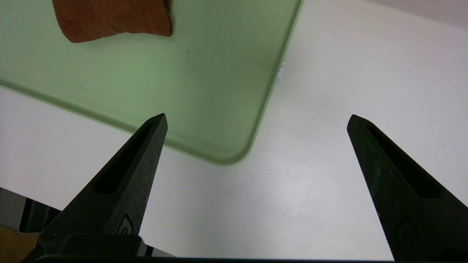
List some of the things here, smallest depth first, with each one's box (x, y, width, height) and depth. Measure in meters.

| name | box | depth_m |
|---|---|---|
| brown cloth | [52, 0, 121, 43] | 0.244 |
| green tray | [0, 0, 302, 165] | 0.283 |

